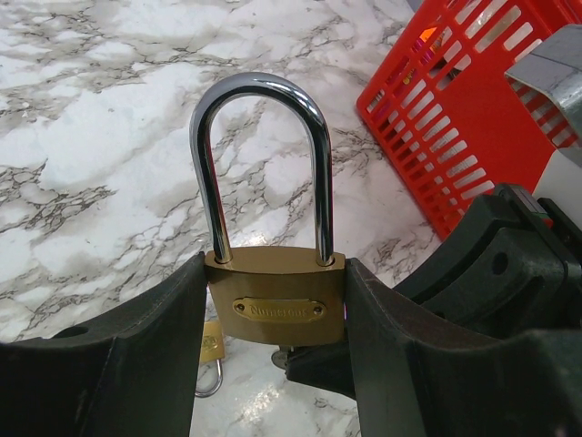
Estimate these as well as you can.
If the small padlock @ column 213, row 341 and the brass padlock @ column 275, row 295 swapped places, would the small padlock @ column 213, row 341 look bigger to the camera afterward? yes
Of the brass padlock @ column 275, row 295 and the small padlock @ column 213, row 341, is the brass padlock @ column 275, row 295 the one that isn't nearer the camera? no
